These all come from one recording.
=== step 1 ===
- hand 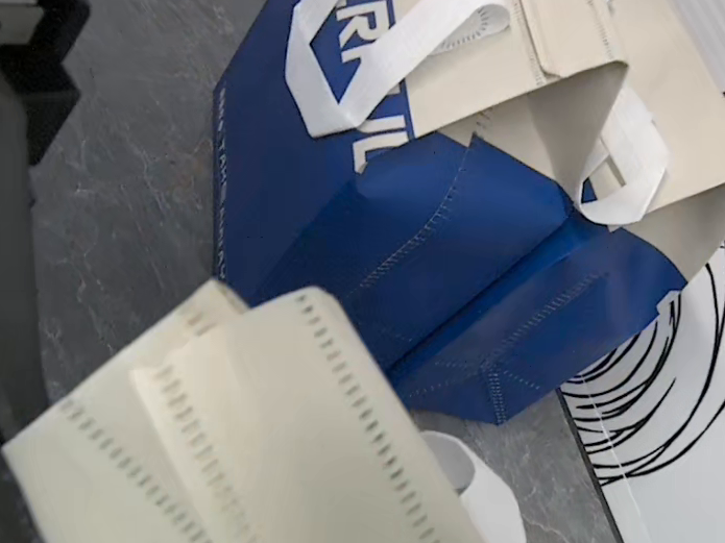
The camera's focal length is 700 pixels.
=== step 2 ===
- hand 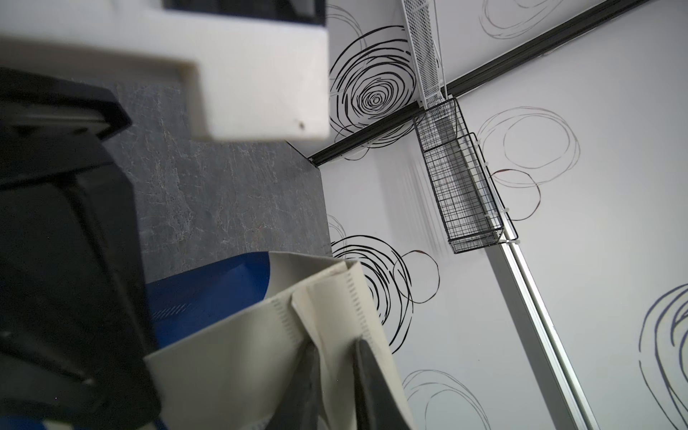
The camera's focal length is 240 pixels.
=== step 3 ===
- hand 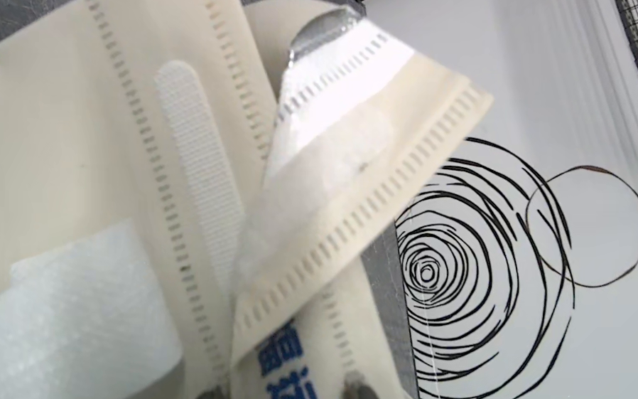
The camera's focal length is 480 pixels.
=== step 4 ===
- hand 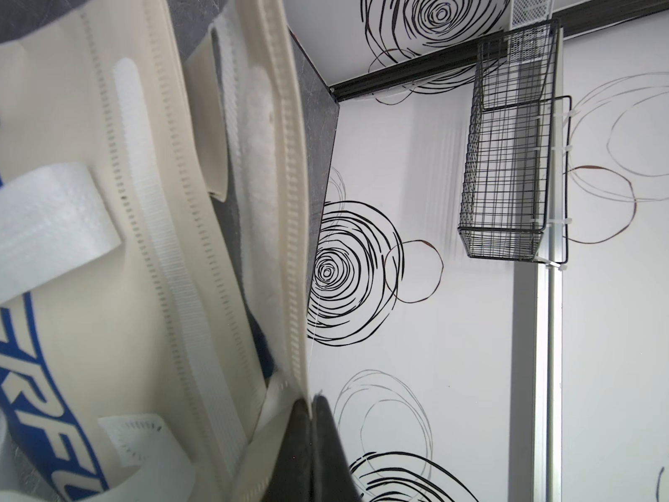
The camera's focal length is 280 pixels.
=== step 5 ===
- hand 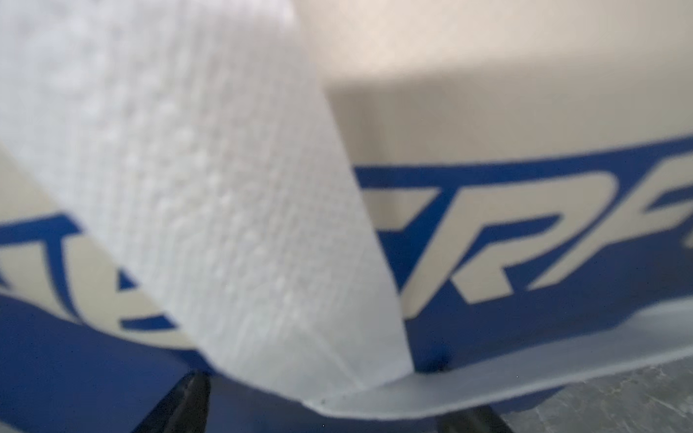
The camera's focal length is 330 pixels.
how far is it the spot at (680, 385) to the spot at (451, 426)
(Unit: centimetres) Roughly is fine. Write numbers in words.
Twenty-one centimetres.
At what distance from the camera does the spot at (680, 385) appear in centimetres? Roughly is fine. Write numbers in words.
Twenty-one centimetres.
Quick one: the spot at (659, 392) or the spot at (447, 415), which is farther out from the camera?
The spot at (659, 392).
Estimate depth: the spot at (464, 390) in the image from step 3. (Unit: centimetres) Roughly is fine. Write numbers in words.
Sixty centimetres.
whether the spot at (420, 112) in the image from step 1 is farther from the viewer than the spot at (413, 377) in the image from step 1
No.
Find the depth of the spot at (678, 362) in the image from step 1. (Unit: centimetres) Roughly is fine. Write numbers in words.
Fifty-five centimetres.
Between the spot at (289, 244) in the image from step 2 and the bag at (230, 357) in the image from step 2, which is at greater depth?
The spot at (289, 244) in the image from step 2.
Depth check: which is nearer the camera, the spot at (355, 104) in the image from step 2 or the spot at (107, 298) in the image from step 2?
The spot at (107, 298) in the image from step 2.
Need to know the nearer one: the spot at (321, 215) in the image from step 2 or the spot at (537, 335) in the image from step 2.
The spot at (537, 335) in the image from step 2.
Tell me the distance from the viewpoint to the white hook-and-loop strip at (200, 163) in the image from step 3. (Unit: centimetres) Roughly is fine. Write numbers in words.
Nine centimetres.
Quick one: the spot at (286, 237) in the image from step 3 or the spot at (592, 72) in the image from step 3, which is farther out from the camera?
The spot at (592, 72) in the image from step 3.
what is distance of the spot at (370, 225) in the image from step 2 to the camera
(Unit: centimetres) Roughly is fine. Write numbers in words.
Seventy centimetres.
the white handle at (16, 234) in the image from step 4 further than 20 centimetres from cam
No.
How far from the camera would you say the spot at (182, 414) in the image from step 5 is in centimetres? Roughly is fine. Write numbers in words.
Eight centimetres.
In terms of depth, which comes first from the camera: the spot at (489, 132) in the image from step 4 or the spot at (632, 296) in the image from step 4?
The spot at (632, 296) in the image from step 4.
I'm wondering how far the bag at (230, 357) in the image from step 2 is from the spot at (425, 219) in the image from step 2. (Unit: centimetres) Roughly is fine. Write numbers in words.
Sixty-two centimetres.
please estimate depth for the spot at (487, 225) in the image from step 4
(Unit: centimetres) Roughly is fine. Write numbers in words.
Fifty-two centimetres.
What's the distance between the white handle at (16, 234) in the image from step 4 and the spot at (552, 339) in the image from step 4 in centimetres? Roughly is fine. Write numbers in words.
Fifty-five centimetres.
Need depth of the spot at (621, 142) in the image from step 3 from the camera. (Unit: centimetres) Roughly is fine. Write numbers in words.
Fifty-four centimetres.
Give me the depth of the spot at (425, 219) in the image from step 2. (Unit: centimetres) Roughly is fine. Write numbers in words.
Sixty-four centimetres.
